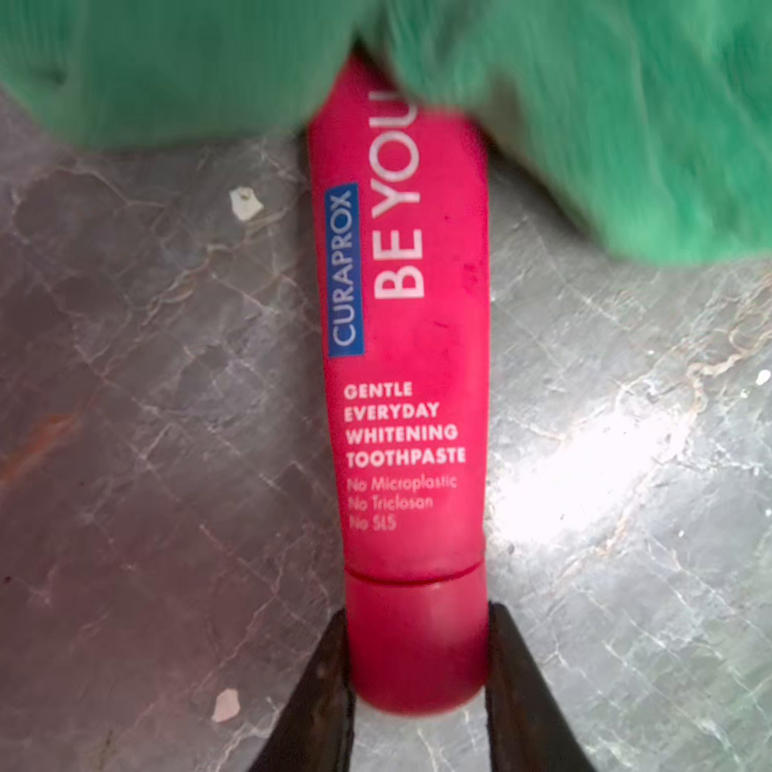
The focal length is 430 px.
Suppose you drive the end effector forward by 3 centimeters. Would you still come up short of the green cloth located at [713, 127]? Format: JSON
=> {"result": true}
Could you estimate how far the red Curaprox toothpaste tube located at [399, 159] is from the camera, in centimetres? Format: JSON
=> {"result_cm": 8.2}
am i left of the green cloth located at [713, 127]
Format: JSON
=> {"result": true}
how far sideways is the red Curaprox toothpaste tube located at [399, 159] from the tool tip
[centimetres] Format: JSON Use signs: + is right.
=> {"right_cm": -0.4}
